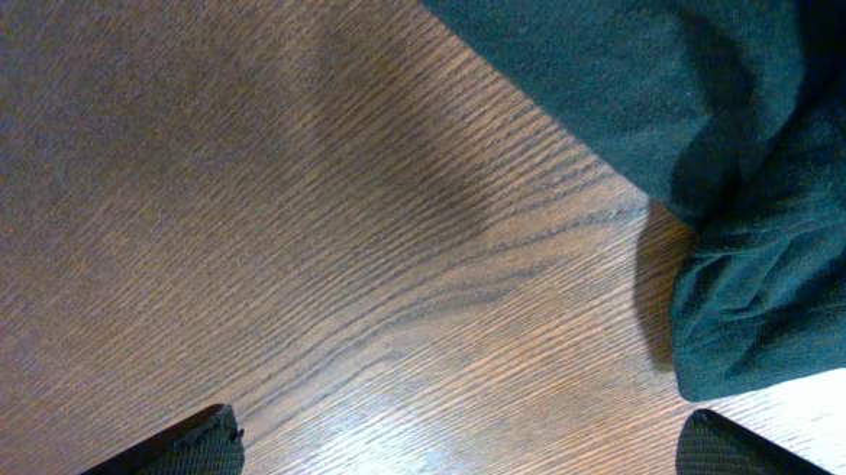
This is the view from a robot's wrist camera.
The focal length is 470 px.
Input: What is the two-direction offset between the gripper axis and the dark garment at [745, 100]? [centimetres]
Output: You'd move 7cm to the right and 6cm up.
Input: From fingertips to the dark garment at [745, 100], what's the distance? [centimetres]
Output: It measures 10cm.
